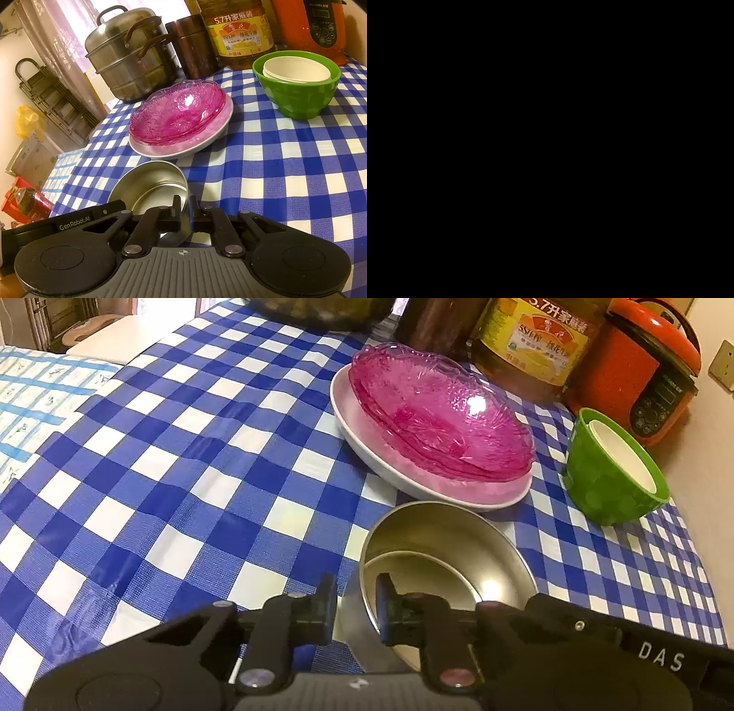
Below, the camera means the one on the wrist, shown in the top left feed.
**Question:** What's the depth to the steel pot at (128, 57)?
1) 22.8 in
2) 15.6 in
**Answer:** 2) 15.6 in

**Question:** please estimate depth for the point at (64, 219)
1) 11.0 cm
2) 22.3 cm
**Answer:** 1) 11.0 cm

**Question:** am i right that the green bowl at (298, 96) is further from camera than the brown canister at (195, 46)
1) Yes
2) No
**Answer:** 2) No

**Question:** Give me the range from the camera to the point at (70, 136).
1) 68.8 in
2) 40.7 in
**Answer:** 1) 68.8 in

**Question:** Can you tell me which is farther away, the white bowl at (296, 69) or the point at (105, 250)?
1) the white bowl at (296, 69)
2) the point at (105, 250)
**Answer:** 1) the white bowl at (296, 69)

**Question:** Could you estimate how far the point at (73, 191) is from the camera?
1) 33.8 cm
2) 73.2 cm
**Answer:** 1) 33.8 cm

